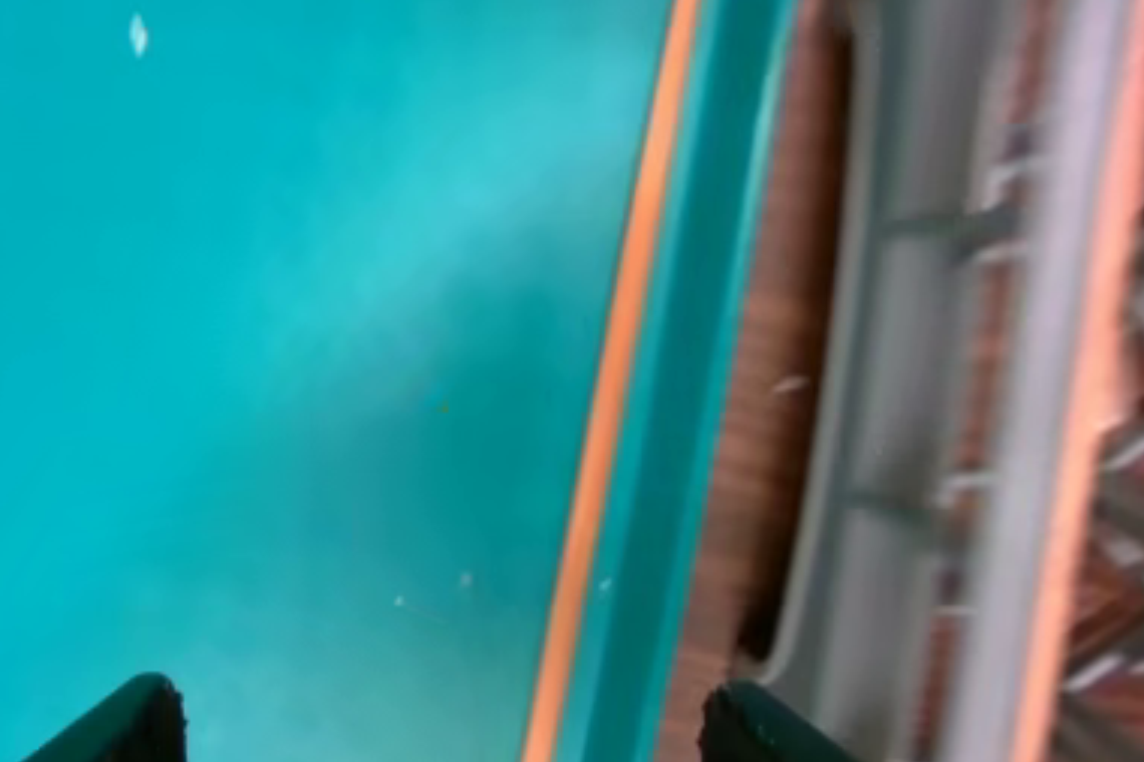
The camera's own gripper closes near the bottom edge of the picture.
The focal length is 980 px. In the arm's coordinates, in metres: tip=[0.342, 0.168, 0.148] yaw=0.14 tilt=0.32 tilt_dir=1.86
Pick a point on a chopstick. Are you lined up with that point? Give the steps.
Chopstick: at (678, 40)
Going straight down, the gripper lands at: (475, 447)
Error right in the image ≈ 0.047 m
Error up in the image ≈ 0.098 m
Image right, in the arm's axes = (cos(yaw), sin(yaw)) = (cos(0.14), sin(0.14)) = (0.990, 0.140)
Image up, in the arm's axes = (-sin(yaw), cos(yaw)) = (-0.140, 0.990)
Move = error right × image right + error up × image up = 0.047 × (0.990, 0.140) + 0.098 × (-0.140, 0.990) = (0.033, 0.104) m
New position = tip + move = (0.342, 0.168) + (0.033, 0.104) = (0.375, 0.272) m
Distance to move = √(0.033² + 0.104²) = 0.109 m
Lined up (within 0.02 m)? 0.109 ≥ 0.02, so no
